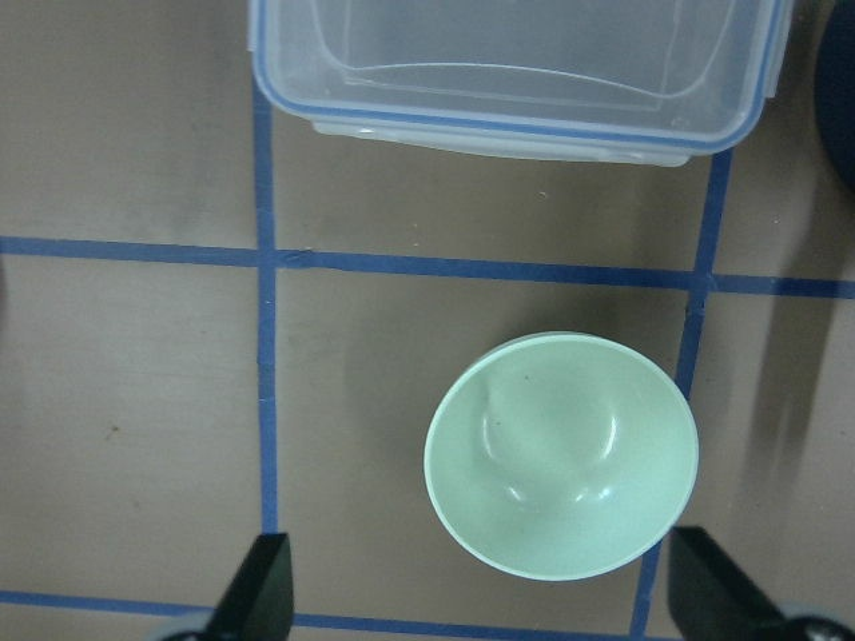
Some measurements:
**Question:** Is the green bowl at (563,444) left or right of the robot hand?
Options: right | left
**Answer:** right

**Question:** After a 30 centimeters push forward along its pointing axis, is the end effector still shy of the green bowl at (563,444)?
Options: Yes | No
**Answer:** No

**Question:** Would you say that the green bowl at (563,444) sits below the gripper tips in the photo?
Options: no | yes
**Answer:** no

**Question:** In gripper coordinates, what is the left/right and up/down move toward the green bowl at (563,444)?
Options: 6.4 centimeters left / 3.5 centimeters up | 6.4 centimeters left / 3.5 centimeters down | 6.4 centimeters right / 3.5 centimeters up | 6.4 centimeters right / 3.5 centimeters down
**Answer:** 6.4 centimeters right / 3.5 centimeters down

